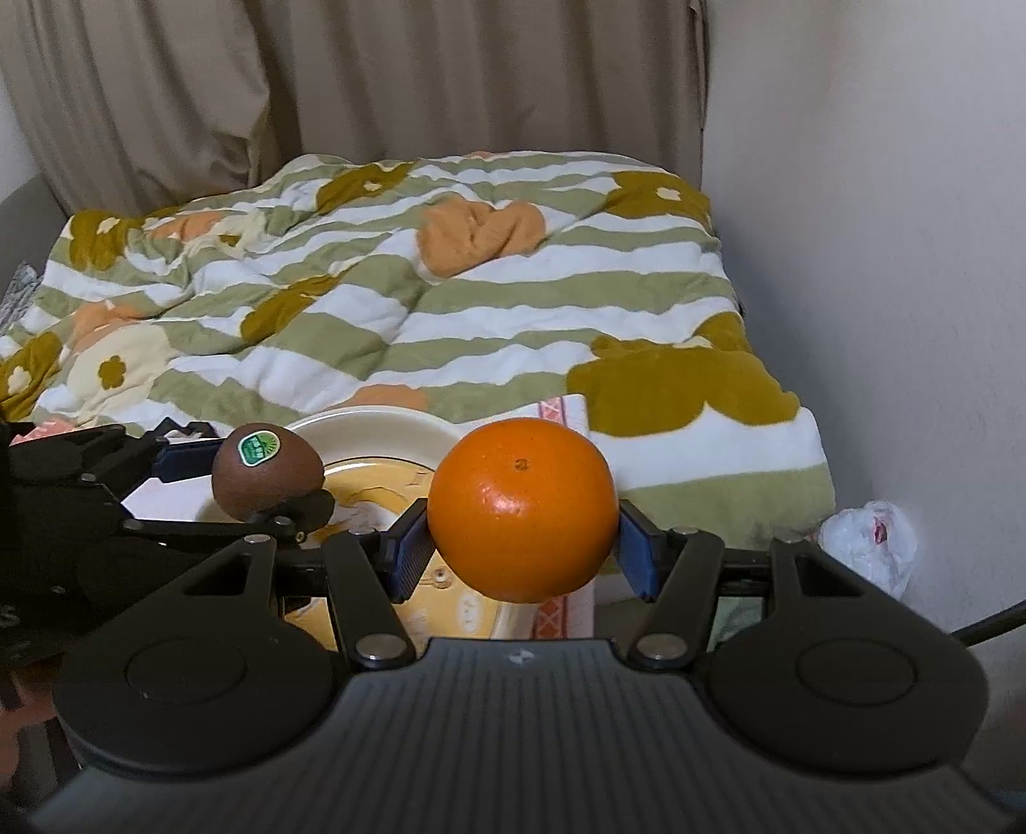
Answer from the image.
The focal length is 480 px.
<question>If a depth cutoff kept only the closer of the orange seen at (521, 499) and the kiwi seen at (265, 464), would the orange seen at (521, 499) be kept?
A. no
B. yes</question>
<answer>B</answer>
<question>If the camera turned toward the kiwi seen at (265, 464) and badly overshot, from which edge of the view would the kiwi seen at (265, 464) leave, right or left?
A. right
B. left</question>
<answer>A</answer>
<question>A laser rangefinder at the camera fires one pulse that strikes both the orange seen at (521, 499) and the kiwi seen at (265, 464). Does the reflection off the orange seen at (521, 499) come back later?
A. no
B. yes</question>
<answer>A</answer>
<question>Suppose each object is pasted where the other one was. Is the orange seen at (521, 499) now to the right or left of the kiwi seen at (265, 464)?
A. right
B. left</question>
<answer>B</answer>
